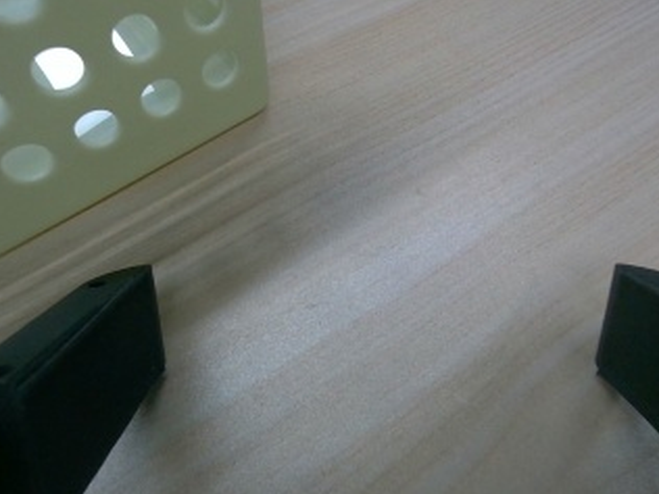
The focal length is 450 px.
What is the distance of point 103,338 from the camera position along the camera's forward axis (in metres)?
0.07

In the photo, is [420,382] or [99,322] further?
[420,382]

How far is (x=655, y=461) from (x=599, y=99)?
9.8 cm

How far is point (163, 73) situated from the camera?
98 millimetres

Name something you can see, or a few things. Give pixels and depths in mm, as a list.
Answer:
- basket wall (36, 111): 86 mm

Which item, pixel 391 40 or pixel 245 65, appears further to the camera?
pixel 391 40

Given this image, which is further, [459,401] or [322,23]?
[322,23]

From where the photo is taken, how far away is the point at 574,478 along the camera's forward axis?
0.281 ft

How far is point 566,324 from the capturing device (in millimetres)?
100

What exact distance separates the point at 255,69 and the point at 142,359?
0.07 metres

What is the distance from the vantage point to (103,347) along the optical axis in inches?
2.68

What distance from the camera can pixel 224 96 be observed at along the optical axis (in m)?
0.11

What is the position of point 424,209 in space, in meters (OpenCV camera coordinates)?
(0.024, -0.009, 0.114)

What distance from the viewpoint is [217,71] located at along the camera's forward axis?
0.354 ft

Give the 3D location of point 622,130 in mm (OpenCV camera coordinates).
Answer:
(83, -33, 125)

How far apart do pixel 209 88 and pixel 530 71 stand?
0.312 ft

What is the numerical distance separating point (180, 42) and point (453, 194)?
0.07 m

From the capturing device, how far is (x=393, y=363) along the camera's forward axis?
0.316ft
